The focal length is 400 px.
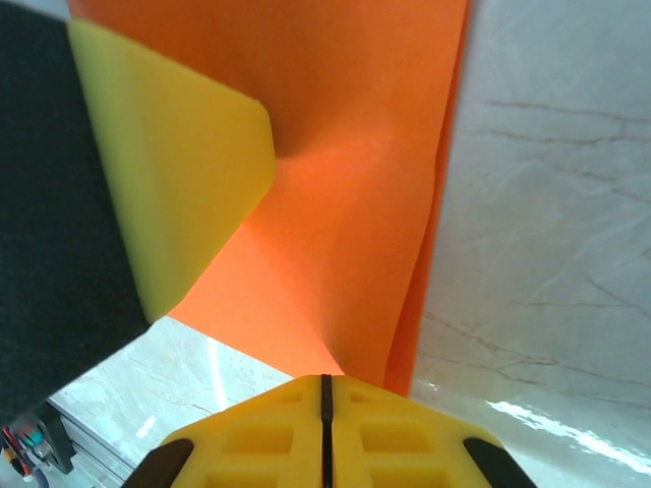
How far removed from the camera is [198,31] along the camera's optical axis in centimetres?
8.0

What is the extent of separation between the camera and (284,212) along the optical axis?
8.9 centimetres

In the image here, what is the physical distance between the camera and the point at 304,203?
85 mm

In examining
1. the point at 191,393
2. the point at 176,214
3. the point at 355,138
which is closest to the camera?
the point at 176,214

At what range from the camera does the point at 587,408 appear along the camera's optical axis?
0.073m

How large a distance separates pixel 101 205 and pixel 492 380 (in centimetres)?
7.7

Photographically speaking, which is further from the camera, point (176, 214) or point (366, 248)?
point (366, 248)

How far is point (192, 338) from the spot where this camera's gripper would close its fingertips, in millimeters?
61

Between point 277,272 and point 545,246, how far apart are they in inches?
2.31

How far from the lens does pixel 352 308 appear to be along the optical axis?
9.1cm

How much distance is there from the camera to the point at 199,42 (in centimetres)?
8.1

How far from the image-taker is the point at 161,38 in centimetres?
8.6

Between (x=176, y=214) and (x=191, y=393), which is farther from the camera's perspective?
(x=191, y=393)

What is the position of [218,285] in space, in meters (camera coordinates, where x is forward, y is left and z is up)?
(0.114, 0.029, -0.011)

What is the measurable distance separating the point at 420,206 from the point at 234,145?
0.111ft

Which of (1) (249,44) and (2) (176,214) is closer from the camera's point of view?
(2) (176,214)

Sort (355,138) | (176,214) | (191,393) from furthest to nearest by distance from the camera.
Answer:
1. (191,393)
2. (355,138)
3. (176,214)

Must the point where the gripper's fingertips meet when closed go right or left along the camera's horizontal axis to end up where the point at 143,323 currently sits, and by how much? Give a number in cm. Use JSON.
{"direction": "left", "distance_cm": 2.4}

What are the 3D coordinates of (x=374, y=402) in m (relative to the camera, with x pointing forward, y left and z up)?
(0.075, -0.010, -0.029)

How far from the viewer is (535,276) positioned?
67 mm

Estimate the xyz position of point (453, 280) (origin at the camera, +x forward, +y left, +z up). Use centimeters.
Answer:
(7.6, -2.5, -0.7)

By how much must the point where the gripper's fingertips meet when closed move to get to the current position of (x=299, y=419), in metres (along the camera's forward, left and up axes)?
(-0.024, 0.005, 0.005)

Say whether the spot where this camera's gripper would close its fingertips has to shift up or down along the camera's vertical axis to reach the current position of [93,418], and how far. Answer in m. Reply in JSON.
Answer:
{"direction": "down", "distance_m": 0.067}

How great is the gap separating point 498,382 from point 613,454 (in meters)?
0.023

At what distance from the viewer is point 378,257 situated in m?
0.081

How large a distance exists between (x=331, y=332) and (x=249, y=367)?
40 millimetres
